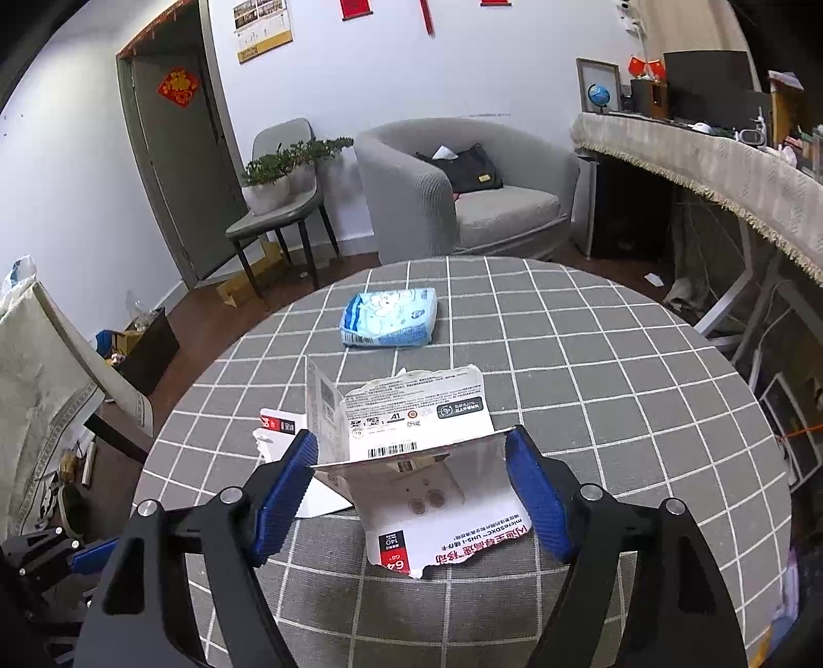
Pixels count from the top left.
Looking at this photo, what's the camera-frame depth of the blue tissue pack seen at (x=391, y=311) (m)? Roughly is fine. 0.25 metres.
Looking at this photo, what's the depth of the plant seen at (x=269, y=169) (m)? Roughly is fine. 1.02 metres.
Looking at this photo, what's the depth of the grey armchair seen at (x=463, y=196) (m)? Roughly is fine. 1.05 metres.
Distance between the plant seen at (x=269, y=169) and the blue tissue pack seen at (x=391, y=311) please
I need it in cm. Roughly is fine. 116 centimetres.
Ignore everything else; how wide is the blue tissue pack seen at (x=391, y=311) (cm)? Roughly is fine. 8 centimetres.
